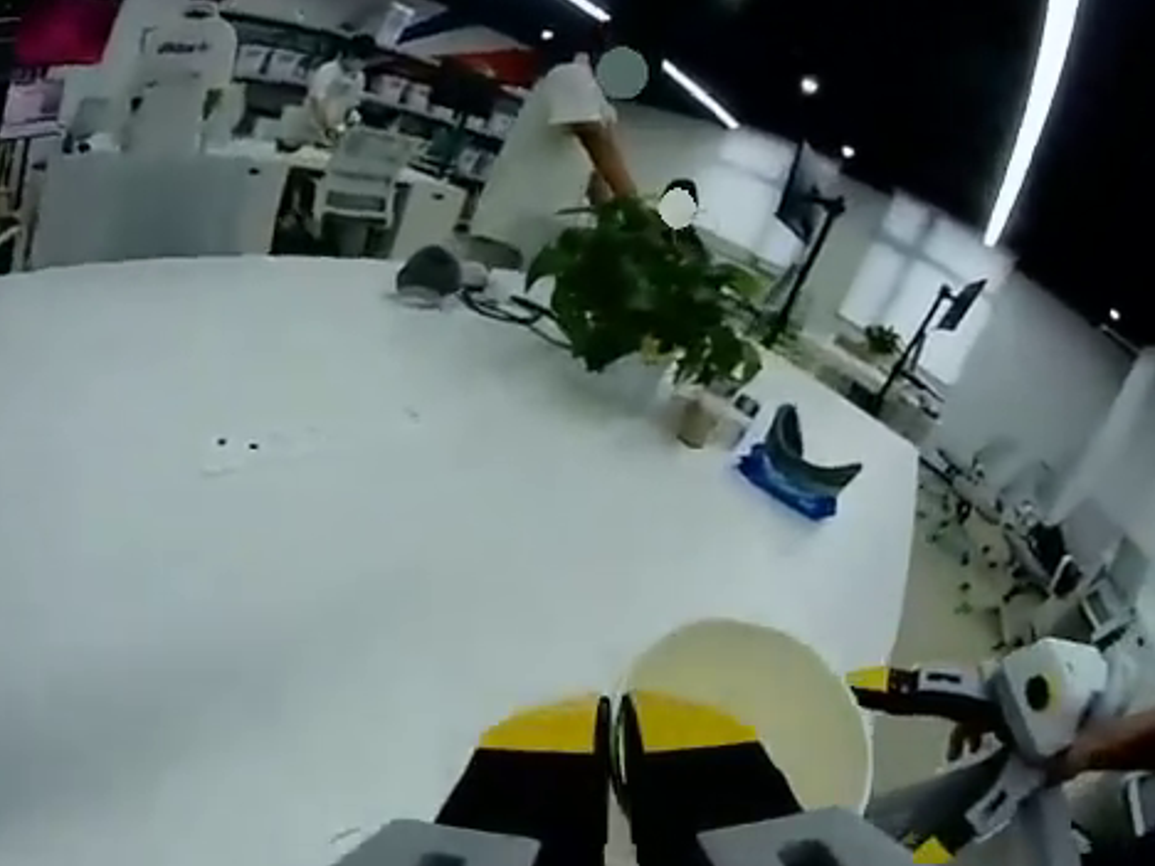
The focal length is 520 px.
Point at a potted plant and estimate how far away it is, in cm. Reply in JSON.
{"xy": [642, 294], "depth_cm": 69.0}
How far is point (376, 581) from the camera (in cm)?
36.3
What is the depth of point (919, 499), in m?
3.934
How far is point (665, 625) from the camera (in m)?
0.454
